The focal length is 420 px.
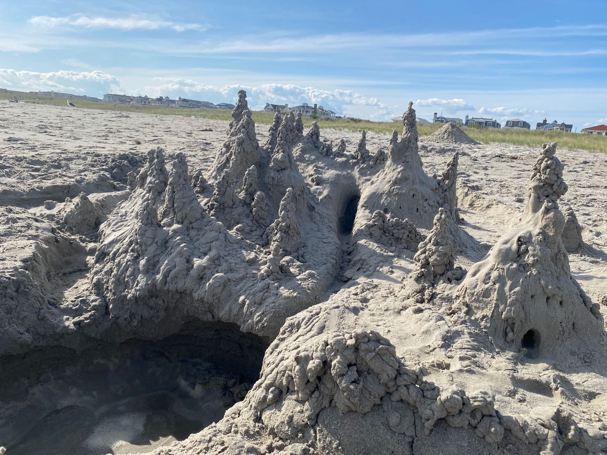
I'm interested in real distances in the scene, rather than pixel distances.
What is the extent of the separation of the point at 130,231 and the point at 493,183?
7.35m

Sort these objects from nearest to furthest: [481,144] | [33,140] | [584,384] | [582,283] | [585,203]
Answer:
[584,384] → [582,283] → [585,203] → [33,140] → [481,144]

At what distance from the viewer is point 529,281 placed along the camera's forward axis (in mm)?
3238

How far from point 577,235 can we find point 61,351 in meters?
6.38

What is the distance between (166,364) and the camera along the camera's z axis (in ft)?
14.6

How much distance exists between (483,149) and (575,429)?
490 inches

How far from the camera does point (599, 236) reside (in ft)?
20.9

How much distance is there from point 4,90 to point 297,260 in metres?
53.0

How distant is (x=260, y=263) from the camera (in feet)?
14.1

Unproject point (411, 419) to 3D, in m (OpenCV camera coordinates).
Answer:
(0.62, 1.11, 2.45)

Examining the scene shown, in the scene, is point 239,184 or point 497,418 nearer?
point 497,418

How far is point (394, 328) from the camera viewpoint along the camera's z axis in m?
3.45

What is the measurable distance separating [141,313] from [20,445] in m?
1.43

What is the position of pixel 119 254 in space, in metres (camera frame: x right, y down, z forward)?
(-1.96, 0.28, 4.53)

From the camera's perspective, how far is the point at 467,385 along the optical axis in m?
2.74

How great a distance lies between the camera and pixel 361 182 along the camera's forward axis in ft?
19.5

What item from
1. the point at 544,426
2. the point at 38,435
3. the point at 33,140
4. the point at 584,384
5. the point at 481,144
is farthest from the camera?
the point at 481,144

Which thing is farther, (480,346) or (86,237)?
(86,237)

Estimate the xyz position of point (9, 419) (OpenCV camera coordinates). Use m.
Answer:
(-2.65, 1.74, 3.82)

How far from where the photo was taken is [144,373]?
438 cm

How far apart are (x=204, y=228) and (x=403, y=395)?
108 inches

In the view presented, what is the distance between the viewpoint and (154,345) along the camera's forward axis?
4.45 metres

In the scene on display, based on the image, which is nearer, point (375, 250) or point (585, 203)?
point (375, 250)
